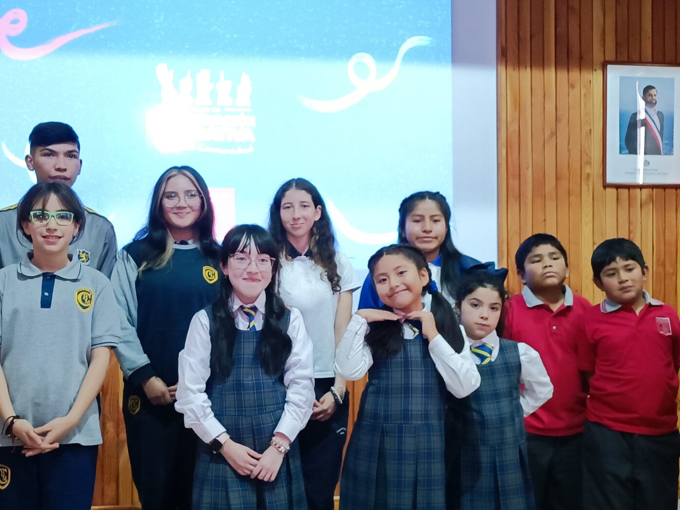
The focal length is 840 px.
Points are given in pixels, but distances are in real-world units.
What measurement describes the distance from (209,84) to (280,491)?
2.23 meters

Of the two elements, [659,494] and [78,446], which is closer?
[78,446]

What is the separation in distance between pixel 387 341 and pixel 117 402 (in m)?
1.95

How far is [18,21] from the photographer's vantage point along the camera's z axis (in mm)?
3619

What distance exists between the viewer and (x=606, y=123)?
4.28m

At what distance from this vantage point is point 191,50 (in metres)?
3.79

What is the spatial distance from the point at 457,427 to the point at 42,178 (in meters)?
1.40

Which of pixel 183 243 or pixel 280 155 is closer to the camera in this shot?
pixel 183 243

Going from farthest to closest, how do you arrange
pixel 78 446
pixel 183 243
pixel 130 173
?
pixel 130 173 → pixel 183 243 → pixel 78 446

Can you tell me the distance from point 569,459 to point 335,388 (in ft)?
2.81

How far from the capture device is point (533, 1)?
4235mm

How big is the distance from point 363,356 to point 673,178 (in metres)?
2.79

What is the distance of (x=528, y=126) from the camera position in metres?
4.20

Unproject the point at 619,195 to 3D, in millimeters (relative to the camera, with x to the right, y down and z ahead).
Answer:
(1382, -290, 4286)

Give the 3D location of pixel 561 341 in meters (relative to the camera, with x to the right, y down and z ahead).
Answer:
(0.71, 0.28, 2.74)

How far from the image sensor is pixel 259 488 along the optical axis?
6.80 ft

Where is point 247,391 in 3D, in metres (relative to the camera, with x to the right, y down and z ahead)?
(-0.23, 0.34, 2.09)

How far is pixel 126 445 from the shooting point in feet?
11.9

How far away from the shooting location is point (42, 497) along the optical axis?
205 centimetres

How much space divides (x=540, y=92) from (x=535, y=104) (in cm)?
6

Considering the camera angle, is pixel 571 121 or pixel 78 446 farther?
pixel 571 121

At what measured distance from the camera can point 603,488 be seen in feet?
8.56

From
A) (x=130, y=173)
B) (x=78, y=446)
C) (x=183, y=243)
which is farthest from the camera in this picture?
(x=130, y=173)
